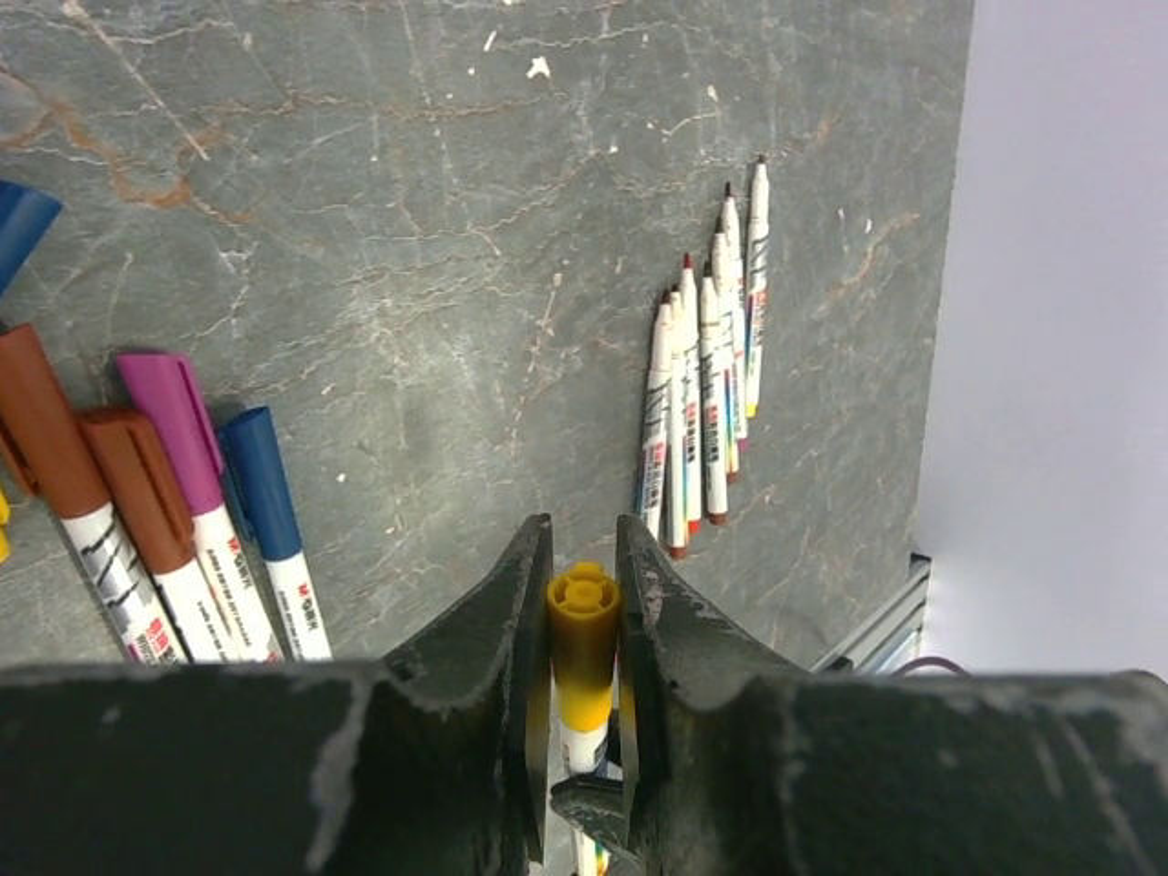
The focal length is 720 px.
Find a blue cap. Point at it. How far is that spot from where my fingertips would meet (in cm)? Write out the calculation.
Where the fingertips would meet: pixel (583, 529), depth ≈ 14.9 cm
Blue cap: pixel (258, 484), depth ≈ 18.4 cm
Ahead = object depth − fingertip depth = 18.4 − 14.9 = 3.5 cm
Right of the fingertips ≈ -8.5 cm
Down from the fingertips ≈ -0.7 cm
Distance = √(ahead² + right² + down²) = √(3.5² + (-8.5)² + (-0.7)²) = 9.2 cm
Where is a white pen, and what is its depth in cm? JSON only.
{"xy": [760, 187], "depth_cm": 35.9}
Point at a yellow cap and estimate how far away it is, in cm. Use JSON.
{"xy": [581, 597], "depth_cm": 11.5}
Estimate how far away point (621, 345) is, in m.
0.30
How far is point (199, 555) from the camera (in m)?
0.18
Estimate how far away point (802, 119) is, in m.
0.39
